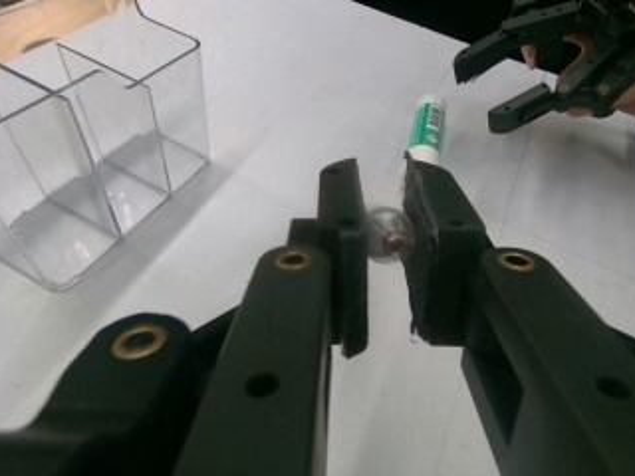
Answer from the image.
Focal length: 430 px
Pick the farther one: the spot at 84,171 or the glue stick seen at 427,129.
the glue stick seen at 427,129

Pick the farther one: the spot at 435,149 or the spot at 324,246.
the spot at 435,149

Pick the farther one: the spot at 217,167 or the spot at 489,385.
the spot at 217,167

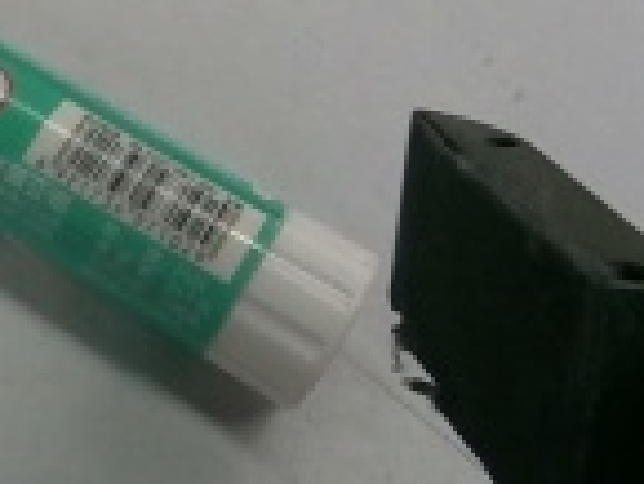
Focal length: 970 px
Pick the farther one: the spot at 202,91 or the green-and-white glue stick seen at 59,170.
the spot at 202,91

Pick the farther one: the spot at 486,379 or the spot at 46,153.
the spot at 46,153

Pick the farther one: the spot at 184,117 or the spot at 28,197.
the spot at 184,117

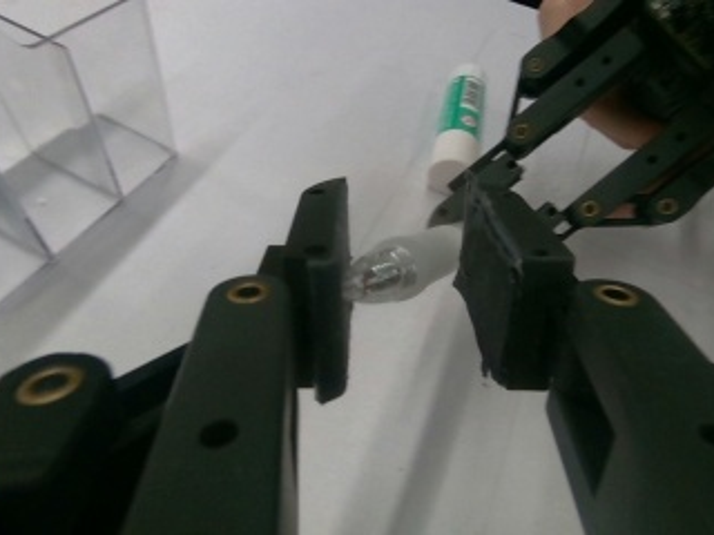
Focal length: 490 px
Pick the farther one: the spot at 213,52 or the organizer seen at 14,168.
the spot at 213,52

Pick the farther one: the green label seen at 458,117 or the spot at 311,34.
the spot at 311,34

Pick the farther one: the spot at 514,360 or the spot at 126,331.
the spot at 126,331

